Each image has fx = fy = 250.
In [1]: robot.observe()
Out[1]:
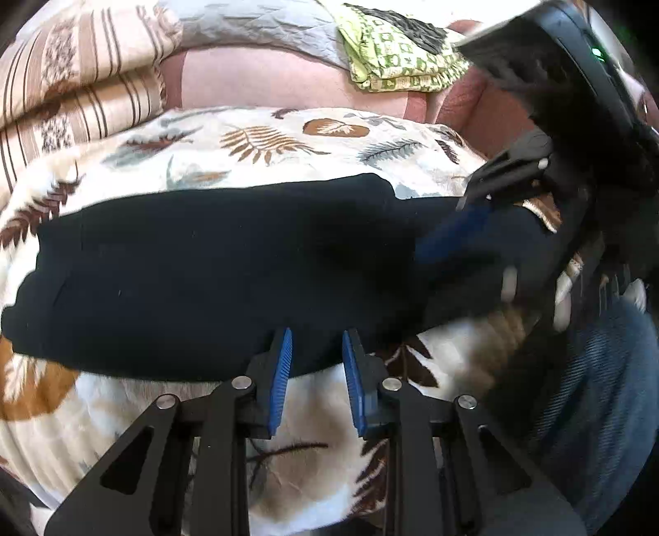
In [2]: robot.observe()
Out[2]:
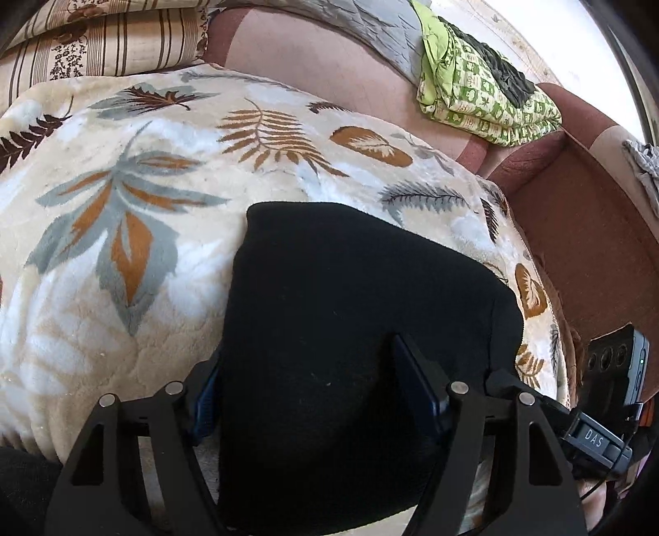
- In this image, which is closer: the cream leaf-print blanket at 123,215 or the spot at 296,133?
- the cream leaf-print blanket at 123,215
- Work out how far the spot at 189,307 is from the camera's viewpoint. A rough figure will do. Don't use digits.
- twelve centimetres
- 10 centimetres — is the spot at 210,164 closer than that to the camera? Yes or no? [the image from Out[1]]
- no
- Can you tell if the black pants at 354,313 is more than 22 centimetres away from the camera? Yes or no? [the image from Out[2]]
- no
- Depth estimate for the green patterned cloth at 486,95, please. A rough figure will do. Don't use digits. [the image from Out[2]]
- thirty-six centimetres
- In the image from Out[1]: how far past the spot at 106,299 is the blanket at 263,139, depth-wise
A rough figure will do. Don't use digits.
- twenty-two centimetres
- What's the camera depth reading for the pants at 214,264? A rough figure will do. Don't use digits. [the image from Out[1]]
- thirteen centimetres
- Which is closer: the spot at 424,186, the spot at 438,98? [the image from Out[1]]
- the spot at 424,186
